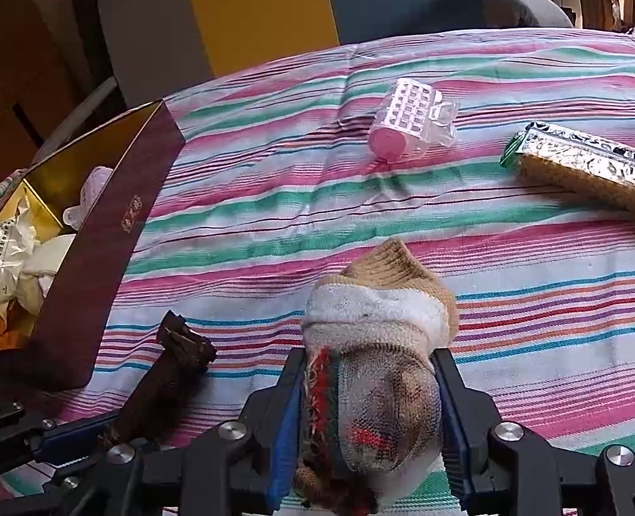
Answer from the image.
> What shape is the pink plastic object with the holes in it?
Roughly cylindrical
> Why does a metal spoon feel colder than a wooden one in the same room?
Metal conducts heat away from your hand faster than wood does.
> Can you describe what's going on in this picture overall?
A black gripper is over a bed or table covered in a striped cloth of pink, green, white and blue, with a bundled beige and white fabric item between its jaws. Around it are a pink perforated plastic object, a shiny packet, a dark brown item and an open maroon box with a gold interior. Part of a grey and yellow surface shows in the background.
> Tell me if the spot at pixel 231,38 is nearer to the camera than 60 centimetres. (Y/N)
N
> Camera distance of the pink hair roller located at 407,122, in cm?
The estimated depth of the pink hair roller located at 407,122 from the camera is 22.7 centimetres.
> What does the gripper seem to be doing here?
It seems to be picking up or moving a bundled piece of fabric, perhaps to tidy up.
